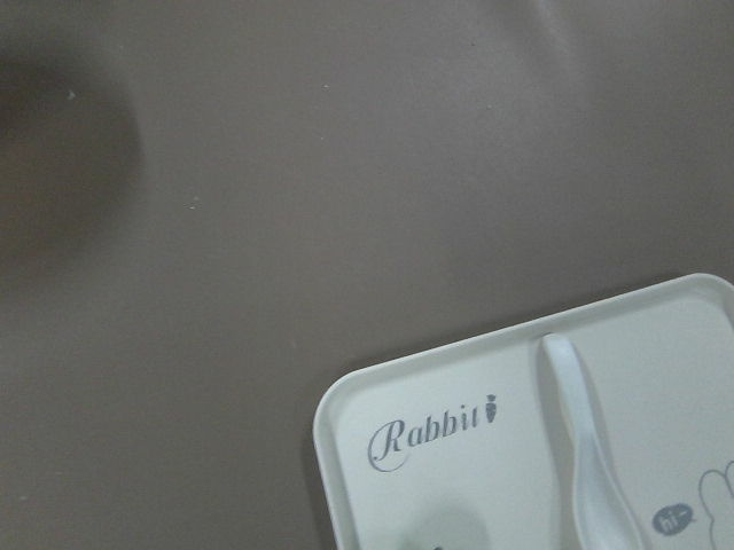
| the surface at x=551, y=245 distance to camera | 38.0cm |
| the surface at x=552, y=359 depth value | 35.6cm |
| depth at the surface at x=461, y=68 | 41.6cm |
